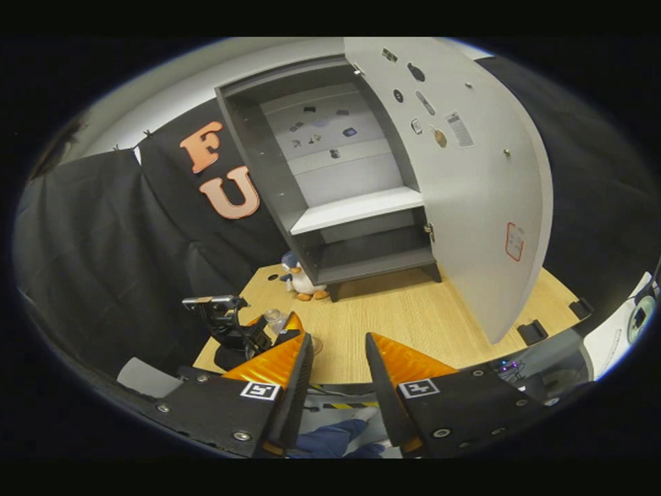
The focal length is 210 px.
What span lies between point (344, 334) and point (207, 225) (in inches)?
38.67

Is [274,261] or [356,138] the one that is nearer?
[356,138]

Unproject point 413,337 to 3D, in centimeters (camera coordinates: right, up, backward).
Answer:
(21.9, -26.1, -46.7)

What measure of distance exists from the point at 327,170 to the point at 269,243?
1.969 ft

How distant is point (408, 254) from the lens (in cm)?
67.2

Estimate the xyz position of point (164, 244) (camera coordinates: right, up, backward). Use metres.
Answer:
(-1.002, 0.057, -0.937)

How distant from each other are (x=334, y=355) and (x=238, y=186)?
0.980 metres

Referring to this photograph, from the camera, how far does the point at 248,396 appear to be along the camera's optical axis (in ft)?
0.188

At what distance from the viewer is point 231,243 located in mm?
1140

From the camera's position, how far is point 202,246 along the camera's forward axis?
41.67 inches

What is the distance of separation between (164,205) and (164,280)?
56.1 centimetres

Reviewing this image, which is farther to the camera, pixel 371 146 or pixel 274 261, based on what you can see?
pixel 274 261

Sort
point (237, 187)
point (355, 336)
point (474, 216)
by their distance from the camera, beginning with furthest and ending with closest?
point (237, 187)
point (355, 336)
point (474, 216)

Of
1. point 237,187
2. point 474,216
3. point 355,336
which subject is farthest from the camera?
point 237,187

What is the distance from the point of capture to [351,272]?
685 millimetres

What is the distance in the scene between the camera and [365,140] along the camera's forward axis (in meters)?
0.710

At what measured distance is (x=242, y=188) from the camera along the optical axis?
3.209 ft

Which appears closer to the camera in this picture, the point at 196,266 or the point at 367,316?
the point at 367,316

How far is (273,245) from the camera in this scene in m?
1.173

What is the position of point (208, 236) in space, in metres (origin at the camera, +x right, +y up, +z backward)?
(-0.706, 0.090, -1.057)

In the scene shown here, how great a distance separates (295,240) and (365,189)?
1.355 ft

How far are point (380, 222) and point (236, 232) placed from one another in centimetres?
78.7

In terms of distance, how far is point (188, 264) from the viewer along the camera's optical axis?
1057 millimetres
